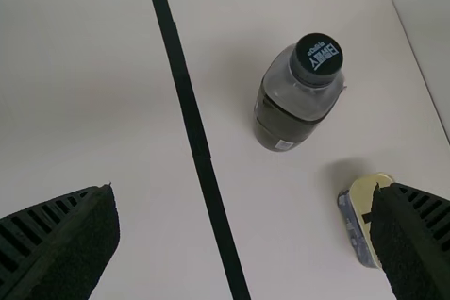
1. Starting from the centre of the picture, which direction leads toward the black-capped bottle at 303,82, left or right?
Right
2. If the black-capped bottle at 303,82 were shoved to the left across the picture, would it head toward the middle or the edge?
The middle
